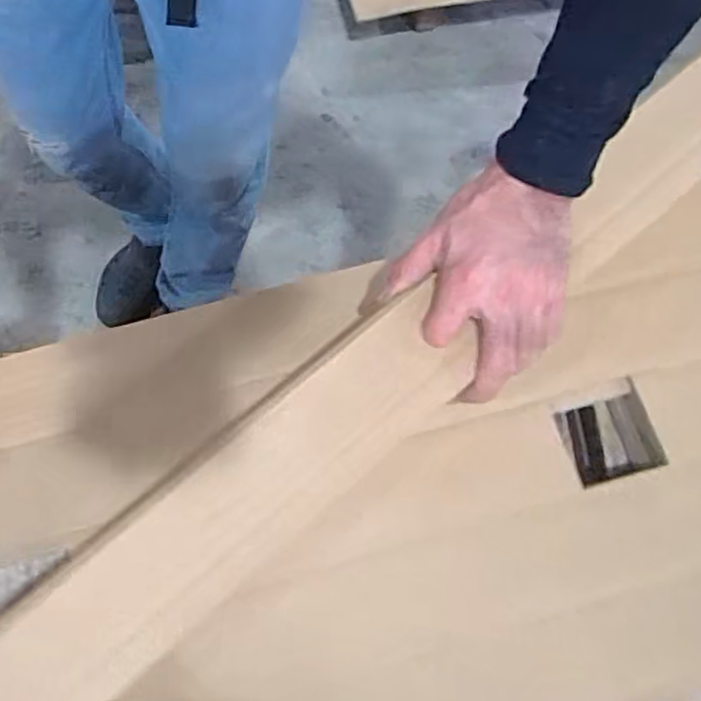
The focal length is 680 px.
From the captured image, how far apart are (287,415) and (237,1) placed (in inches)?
13.61

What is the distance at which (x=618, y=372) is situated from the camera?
1.874 feet

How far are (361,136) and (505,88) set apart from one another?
26.9 cm

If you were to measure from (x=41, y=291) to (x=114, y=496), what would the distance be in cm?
75.8

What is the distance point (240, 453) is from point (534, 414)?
24.2 centimetres

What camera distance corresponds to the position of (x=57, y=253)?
111.9 cm

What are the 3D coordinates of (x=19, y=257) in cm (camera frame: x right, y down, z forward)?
(-58.7, -16.4, 110.7)

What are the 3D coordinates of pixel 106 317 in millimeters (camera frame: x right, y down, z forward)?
(-408, -56, 1073)

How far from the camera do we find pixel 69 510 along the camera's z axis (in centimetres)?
46.5

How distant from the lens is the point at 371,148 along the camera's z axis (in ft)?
4.233

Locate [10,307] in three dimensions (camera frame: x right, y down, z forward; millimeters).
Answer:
(-587, -74, 1082)

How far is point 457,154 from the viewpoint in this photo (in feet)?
4.219

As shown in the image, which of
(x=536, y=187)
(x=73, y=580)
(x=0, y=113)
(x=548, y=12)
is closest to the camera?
(x=73, y=580)

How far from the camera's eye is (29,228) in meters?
1.120

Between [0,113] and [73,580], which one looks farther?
[0,113]

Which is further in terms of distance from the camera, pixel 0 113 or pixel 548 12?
pixel 548 12

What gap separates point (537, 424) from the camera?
0.553 m

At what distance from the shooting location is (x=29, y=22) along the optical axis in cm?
54.8

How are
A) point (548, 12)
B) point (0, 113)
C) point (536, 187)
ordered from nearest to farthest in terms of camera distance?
point (536, 187) → point (0, 113) → point (548, 12)

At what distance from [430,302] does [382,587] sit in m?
0.218

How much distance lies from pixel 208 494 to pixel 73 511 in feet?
0.406

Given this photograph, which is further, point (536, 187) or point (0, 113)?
point (0, 113)

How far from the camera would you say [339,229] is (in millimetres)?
1230
